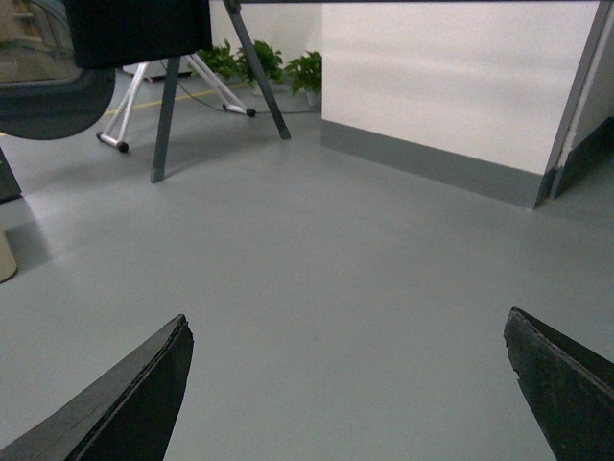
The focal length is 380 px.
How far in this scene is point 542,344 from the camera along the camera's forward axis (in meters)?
0.08

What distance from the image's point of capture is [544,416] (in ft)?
0.28

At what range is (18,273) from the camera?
1.01 m

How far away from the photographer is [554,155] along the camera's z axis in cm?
112.1

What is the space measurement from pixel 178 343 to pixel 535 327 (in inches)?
3.32

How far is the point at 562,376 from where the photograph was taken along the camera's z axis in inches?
3.11

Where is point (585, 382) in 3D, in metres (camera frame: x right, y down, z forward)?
(0.054, 0.029, 0.074)

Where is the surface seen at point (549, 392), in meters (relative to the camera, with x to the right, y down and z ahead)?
(0.053, 0.035, 0.083)

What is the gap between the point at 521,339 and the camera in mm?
92

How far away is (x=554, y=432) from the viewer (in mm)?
83

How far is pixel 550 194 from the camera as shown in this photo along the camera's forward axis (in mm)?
1277

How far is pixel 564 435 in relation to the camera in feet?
0.26

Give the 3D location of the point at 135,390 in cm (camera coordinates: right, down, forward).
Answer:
(-3.3, 3.0, 7.3)
